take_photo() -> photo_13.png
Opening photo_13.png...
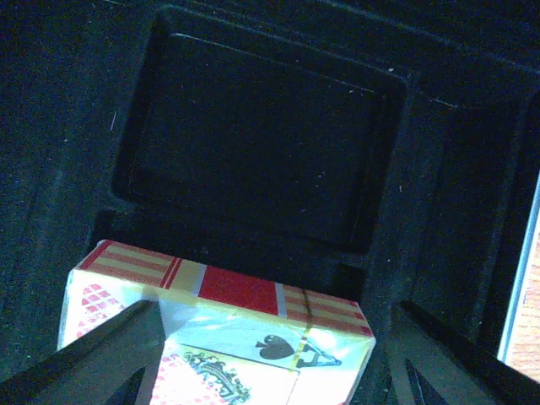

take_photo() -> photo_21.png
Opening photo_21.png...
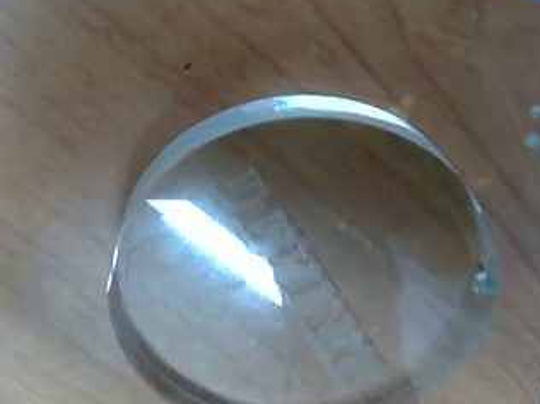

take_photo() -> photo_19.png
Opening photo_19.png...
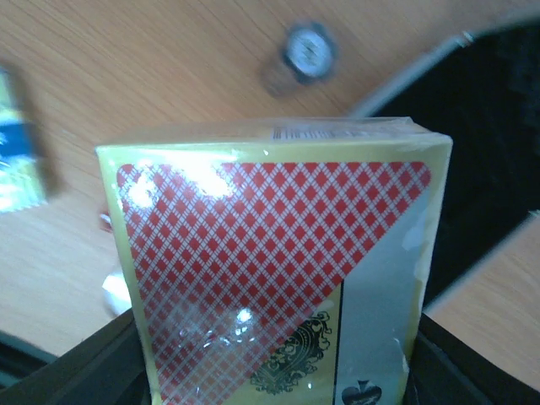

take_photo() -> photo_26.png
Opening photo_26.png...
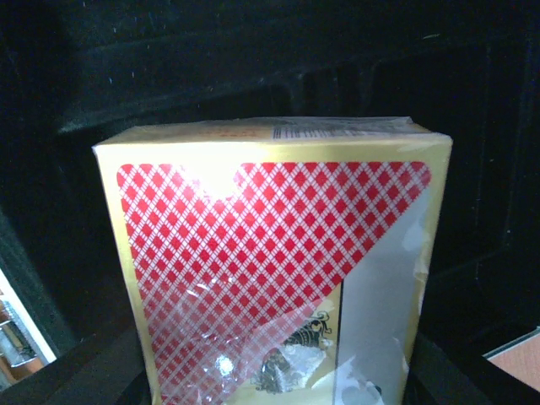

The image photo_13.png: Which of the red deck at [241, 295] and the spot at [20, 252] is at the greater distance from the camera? The spot at [20, 252].
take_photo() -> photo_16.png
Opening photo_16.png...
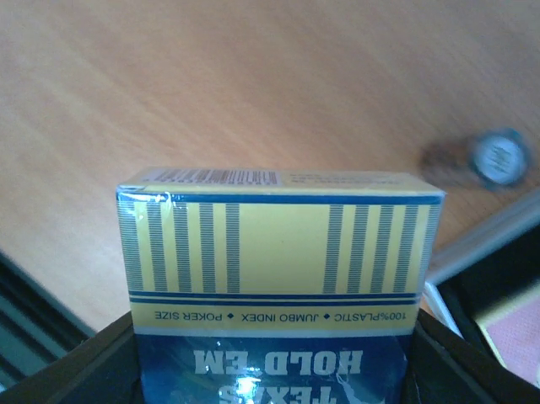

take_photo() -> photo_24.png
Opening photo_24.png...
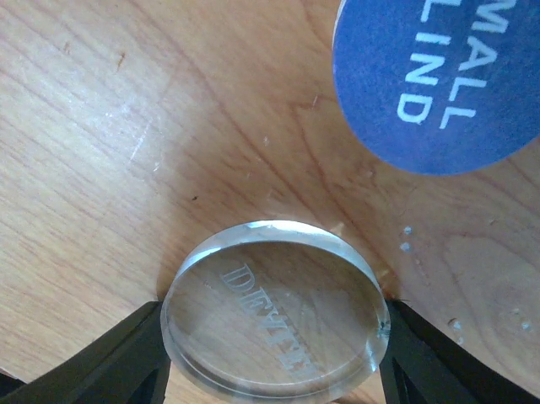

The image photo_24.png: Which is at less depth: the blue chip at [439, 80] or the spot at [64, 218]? The blue chip at [439, 80].
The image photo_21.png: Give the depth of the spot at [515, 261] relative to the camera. Roughly 11.8 centimetres.
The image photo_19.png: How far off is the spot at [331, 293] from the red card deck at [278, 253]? Roughly 1.5 centimetres.
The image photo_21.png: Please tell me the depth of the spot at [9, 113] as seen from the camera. Roughly 9.9 centimetres.
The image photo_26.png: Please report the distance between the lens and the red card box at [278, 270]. Roughly 6.5 centimetres.
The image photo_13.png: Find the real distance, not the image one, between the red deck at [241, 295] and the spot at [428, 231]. Roughly 8.8 centimetres.
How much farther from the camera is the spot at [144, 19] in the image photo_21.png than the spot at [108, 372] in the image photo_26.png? 3.6 centimetres.
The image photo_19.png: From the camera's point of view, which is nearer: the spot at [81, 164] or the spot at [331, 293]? The spot at [331, 293].
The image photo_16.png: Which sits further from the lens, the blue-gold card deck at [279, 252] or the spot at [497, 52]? The spot at [497, 52].
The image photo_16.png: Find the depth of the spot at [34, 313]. Roughly 26.5 centimetres.
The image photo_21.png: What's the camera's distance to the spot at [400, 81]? Roughly 10.1 centimetres.
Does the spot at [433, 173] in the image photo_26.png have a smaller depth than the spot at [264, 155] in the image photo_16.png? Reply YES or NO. YES.
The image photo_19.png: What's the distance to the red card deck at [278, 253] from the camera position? Roughly 6.5 centimetres.
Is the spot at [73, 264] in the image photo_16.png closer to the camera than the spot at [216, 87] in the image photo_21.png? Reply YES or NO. NO.
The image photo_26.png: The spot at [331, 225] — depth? Roughly 6.2 centimetres.
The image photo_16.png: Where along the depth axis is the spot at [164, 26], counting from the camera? Roughly 24.8 centimetres.
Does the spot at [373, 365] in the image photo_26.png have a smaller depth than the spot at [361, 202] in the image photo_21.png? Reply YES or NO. YES.
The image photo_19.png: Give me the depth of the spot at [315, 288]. Roughly 6.8 centimetres.
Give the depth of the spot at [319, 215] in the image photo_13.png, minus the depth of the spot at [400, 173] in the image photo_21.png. 2.6 centimetres.
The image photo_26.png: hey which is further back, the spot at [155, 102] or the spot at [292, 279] The spot at [155, 102].
